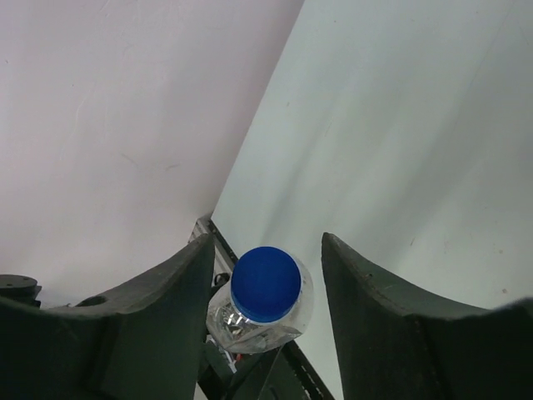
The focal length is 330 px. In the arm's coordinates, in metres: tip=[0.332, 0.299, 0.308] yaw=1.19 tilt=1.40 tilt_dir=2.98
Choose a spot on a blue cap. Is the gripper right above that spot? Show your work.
Blue cap: pixel (265, 278)
Where the gripper would land: (498, 292)
Offset right in the image ≈ 0.003 m
Offset up in the image ≈ -0.019 m, after correcting for the viewing angle (in raw pixels, the point is above the landing spot)
Image right, in the arm's axes = (cos(yaw), sin(yaw)) = (cos(1.19), sin(1.19)) = (0.372, 0.928)
Image up, in the arm's axes = (-sin(yaw), cos(yaw)) = (-0.928, 0.372)
Move = offset right × image right + offset up × image up = 0.003 × (0.372, 0.928) + (-0.019) × (-0.928, 0.372) = (0.019, -0.004) m
Target = tip + move = (0.332, 0.299) + (0.019, -0.004) = (0.351, 0.295) m
Distance to move = √(0.019² + (-0.004)²) = 0.019 m
Lined up (within 0.02 m)? 0.019 < 0.02, so yes
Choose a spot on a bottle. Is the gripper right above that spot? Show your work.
Bottle: pixel (261, 310)
Where the gripper would land: (498, 292)
Offset right in the image ≈ 0.003 m
Offset up in the image ≈ -0.032 m
Image right, in the arm's axes = (cos(yaw), sin(yaw)) = (cos(1.19), sin(1.19)) = (0.372, 0.928)
Image up, in the arm's axes = (-sin(yaw), cos(yaw)) = (-0.928, 0.372)
Move = offset right × image right + offset up × image up = 0.003 × (0.372, 0.928) + (-0.032) × (-0.928, 0.372) = (0.031, -0.009) m
Target = tip + move = (0.332, 0.299) + (0.031, -0.009) = (0.363, 0.290) m
Distance to move = √(0.031² + (-0.009)²) = 0.032 m
Lined up (within 0.02 m)? 0.032 ≥ 0.02, so no
